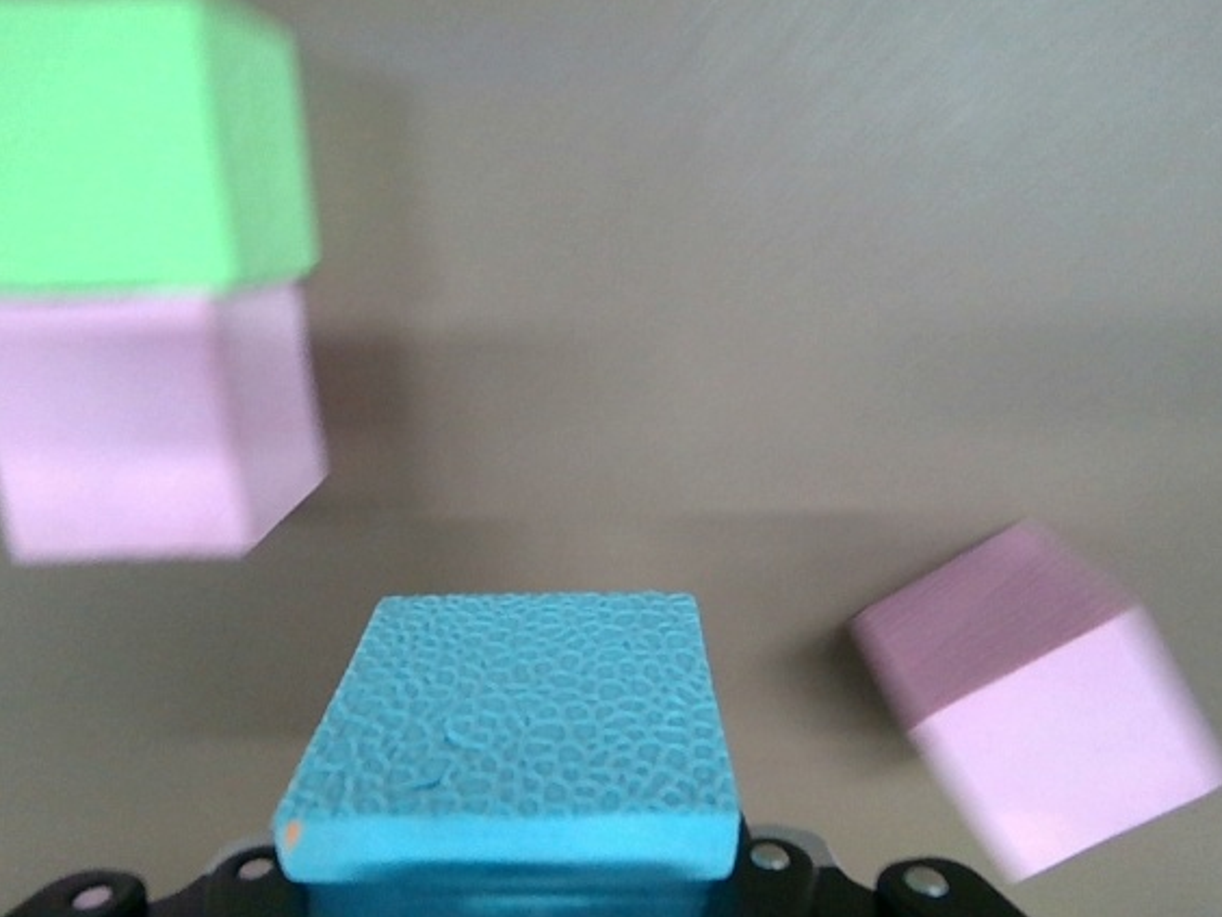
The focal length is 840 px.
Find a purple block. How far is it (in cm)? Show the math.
Location: (150, 432)
Edges: (133, 298), (142, 558)
Size in pixels = sqrt((142 - 133)**2 + (558 - 298)**2) = 260 px
Real size ~ 6.0 cm
Depth = focal length * real size / size in pixels = 840 * 6.0 / 260 = 19.4 cm
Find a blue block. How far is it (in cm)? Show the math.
Location: (508, 738)
Edges: (309, 746), (722, 737)
Size in pixels = sqrt((722 - 309)**2 + (746 - 737)**2) = 413 px
Real size ~ 5.7 cm
Depth = focal length * real size / size in pixels = 840 * 5.7 / 413 = 11.6 cm
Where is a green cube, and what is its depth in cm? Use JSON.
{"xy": [118, 113], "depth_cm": 16.4}
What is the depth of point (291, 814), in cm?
10.4
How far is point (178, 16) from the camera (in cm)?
15.9
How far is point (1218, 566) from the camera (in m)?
0.261
